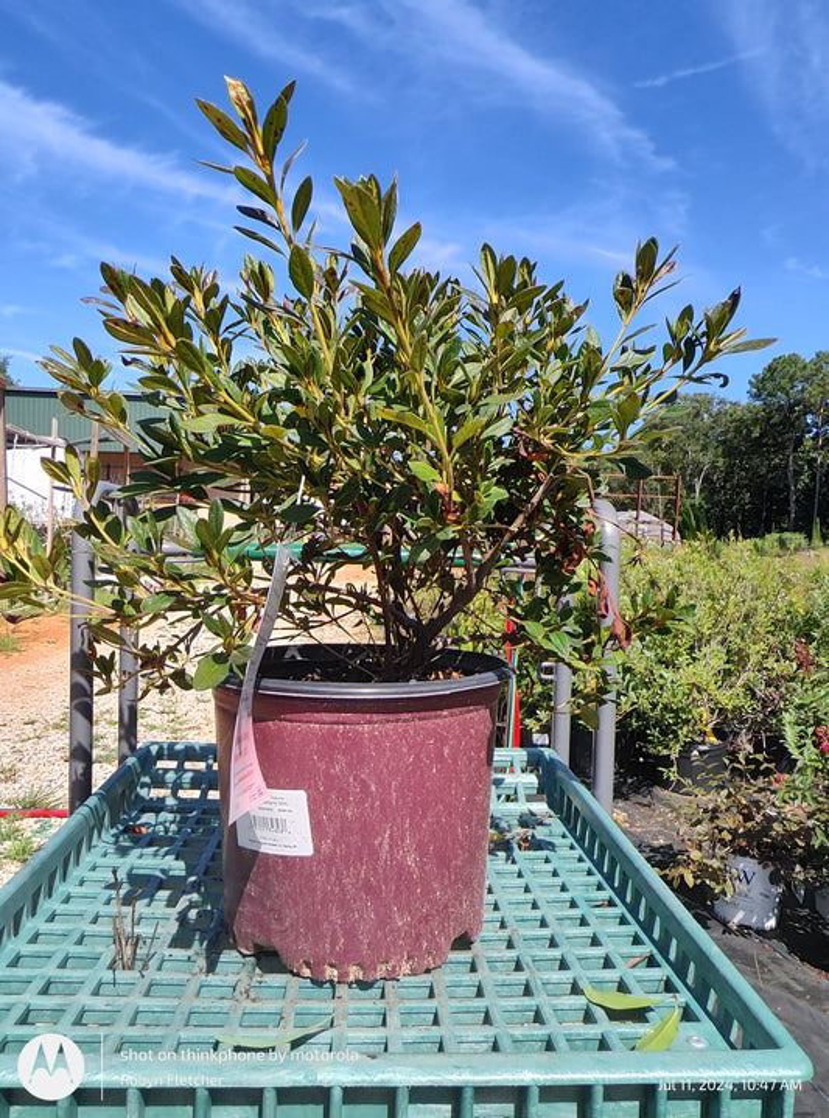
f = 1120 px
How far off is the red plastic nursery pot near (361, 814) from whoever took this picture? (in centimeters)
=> ~97.0 cm
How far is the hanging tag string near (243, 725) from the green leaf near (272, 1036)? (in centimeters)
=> ~24.4 cm
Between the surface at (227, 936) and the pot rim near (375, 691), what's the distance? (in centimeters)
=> ~29.1 cm
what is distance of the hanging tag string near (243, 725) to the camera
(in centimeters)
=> ~94.0 cm
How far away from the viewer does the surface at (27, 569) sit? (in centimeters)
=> ~99.4 cm
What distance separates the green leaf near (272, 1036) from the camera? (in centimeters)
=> ~85.3 cm
